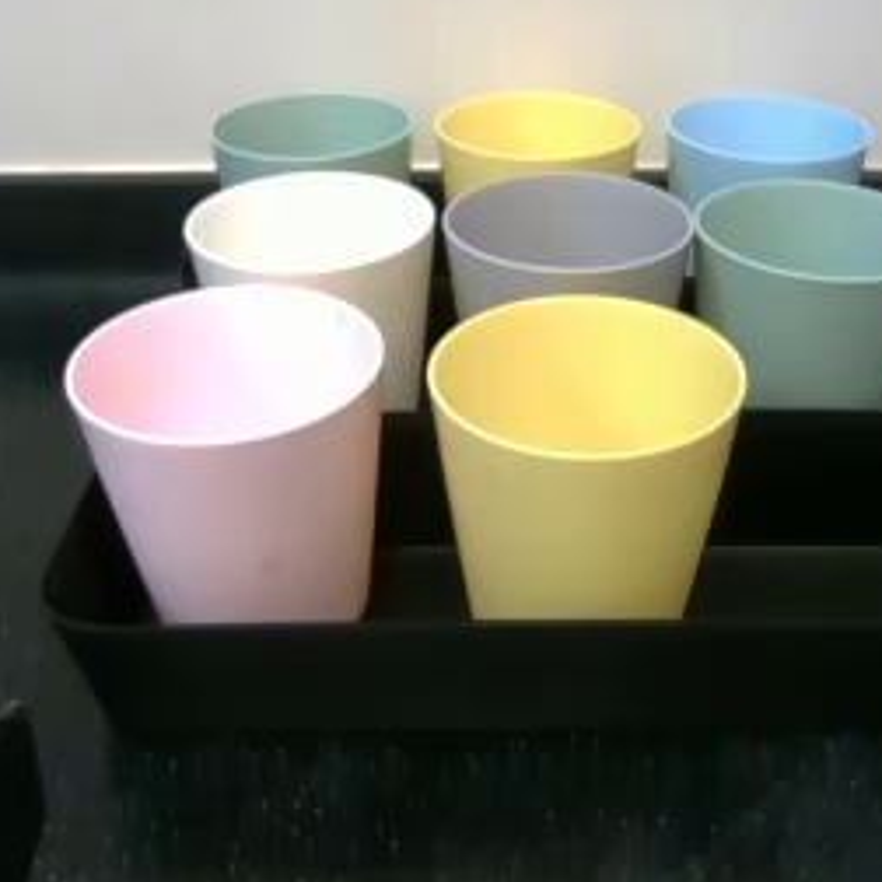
Q1. How far off is the pink cup at <229, 376> from whoever took this picture? Round it.
A1. Roughly 12 inches.

Q2. For this image, determine the depth of the yellow cup at <586, 383>. Round it.
A2. Roughly 12 inches.

Q3. Next, the distance between the yellow cup at <586, 383> and the pink cup at <229, 376>. Round it.
A3. Roughly 4 inches.

Q4. Am I right that the yellow cup at <586, 383> is wider than 3.2 inches? Return a boolean.
A4. False

